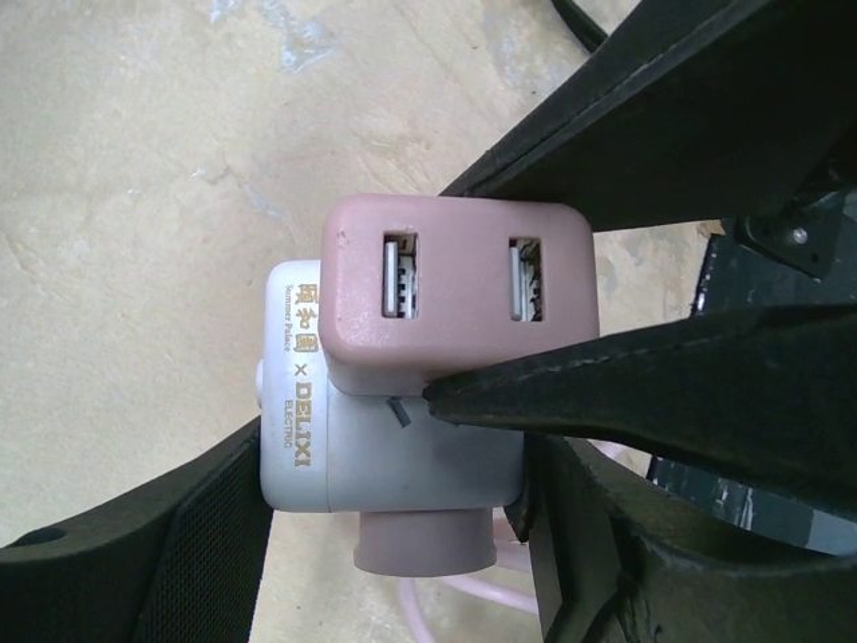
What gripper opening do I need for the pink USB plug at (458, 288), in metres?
0.025 metres
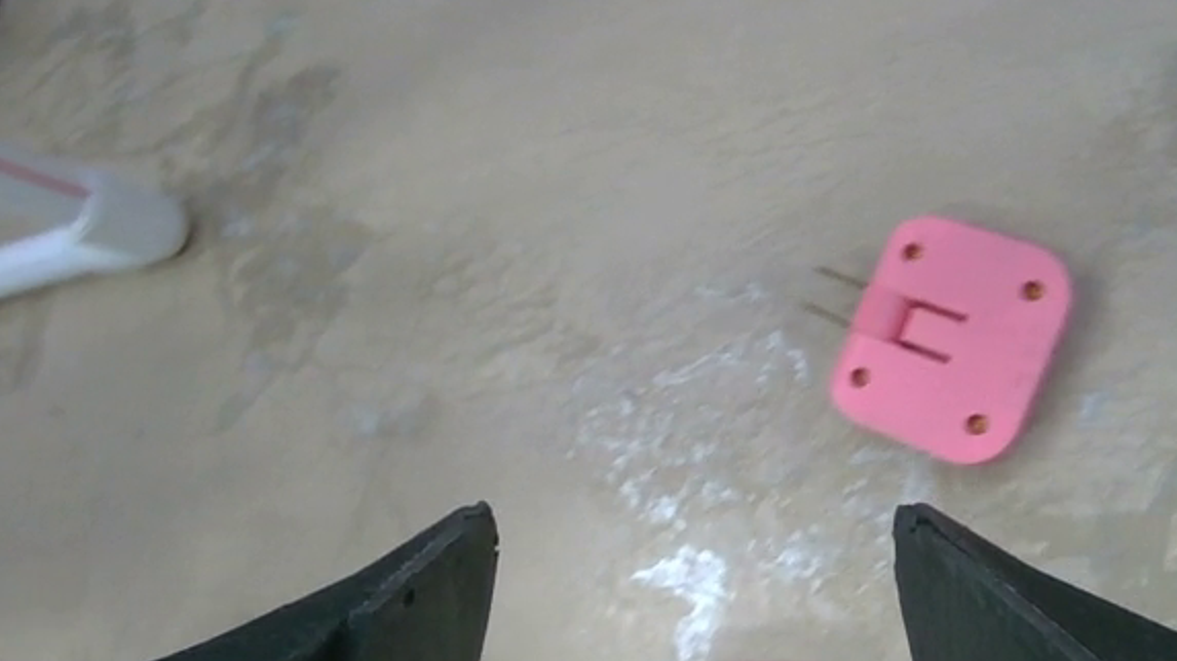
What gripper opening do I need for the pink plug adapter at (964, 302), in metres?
0.056 metres
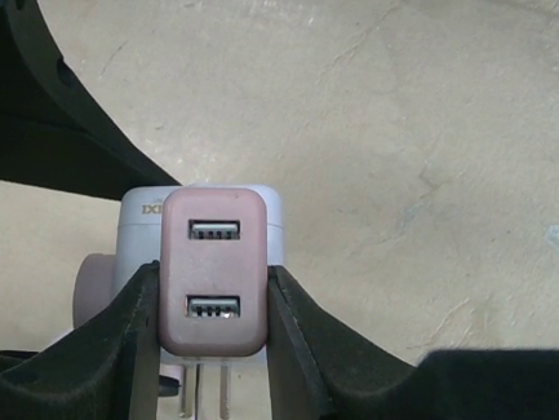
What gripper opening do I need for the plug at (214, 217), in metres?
0.025 metres
